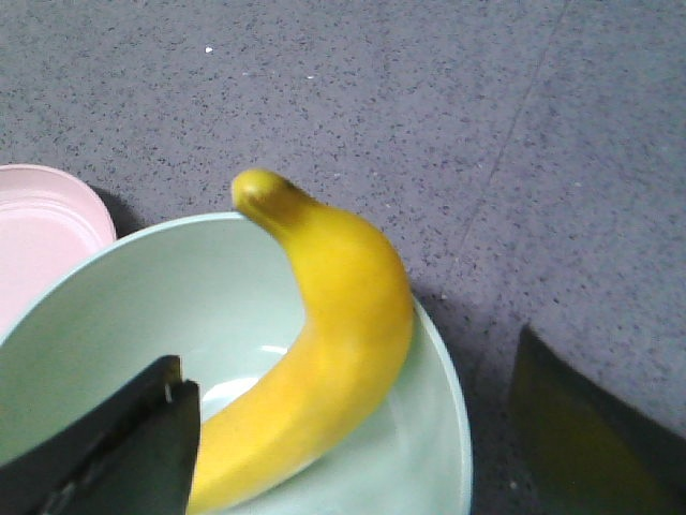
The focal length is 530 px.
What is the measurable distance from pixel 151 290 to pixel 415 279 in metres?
0.146

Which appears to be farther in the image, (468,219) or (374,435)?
(468,219)

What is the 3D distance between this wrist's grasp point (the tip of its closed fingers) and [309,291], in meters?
0.056

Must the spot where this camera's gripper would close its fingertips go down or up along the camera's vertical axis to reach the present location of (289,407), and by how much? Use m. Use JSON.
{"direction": "down", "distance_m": 0.031}

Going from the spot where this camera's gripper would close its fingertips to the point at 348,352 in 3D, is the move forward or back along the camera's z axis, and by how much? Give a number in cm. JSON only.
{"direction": "forward", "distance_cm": 6.3}

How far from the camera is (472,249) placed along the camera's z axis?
315 mm

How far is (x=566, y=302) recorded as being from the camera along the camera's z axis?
292 mm

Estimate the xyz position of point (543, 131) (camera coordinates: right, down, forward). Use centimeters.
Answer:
(13.4, -7.5, 34.9)

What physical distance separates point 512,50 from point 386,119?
0.108 meters

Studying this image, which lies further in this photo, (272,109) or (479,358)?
(272,109)

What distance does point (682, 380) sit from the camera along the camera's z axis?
265 millimetres

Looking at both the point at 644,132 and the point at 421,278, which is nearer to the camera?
the point at 421,278

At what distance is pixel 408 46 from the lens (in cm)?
40.4

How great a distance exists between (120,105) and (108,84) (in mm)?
30

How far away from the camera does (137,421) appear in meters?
0.088

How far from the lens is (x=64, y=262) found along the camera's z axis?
0.343 m

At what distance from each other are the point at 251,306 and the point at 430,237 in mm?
119

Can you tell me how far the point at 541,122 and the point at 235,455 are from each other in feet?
0.912

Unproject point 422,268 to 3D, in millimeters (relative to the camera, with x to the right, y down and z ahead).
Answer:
(49, 14, 313)

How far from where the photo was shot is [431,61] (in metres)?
0.393

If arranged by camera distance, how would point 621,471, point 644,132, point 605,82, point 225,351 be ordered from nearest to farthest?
point 621,471 < point 225,351 < point 644,132 < point 605,82

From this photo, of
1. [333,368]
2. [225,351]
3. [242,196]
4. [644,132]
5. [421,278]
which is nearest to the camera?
[242,196]

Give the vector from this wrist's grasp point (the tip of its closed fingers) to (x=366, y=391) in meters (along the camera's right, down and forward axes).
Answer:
(0.007, 0.021, 0.076)

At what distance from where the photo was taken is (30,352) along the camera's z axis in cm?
22.6

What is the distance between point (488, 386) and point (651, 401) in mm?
77

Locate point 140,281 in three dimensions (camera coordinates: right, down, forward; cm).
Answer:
(-9.3, 1.7, 24.7)

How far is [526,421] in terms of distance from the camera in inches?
4.14
